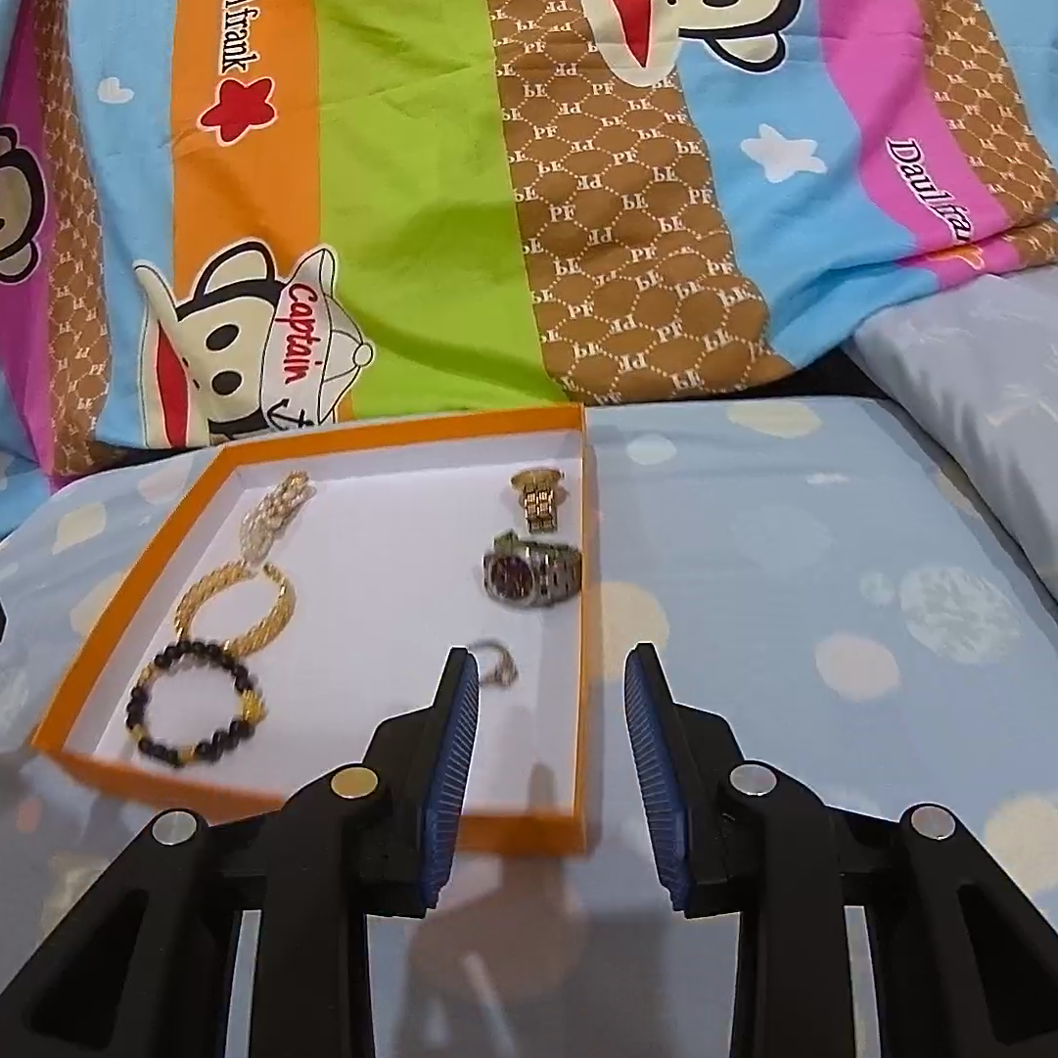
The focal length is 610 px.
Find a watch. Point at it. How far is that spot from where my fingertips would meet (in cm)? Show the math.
Where the fingertips would meet: pixel (555, 686), depth ≈ 12.9 cm
Watch: pixel (523, 573), depth ≈ 22.9 cm
Forward = object depth - fingertip depth = 22.9 - 12.9 = 10.0 cm
Right of the fingertips ≈ -1.2 cm
Down from the fingertips ≈ -1.6 cm
Total distance = √(forward² + right² + down²) = √(10.0² + (-1.2)² + (-1.6)²) = 10.2 cm
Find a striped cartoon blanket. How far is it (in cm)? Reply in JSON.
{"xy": [153, 154], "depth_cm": 36.0}
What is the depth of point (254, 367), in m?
0.401
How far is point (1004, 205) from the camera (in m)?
0.352
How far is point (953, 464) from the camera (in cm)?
26.3
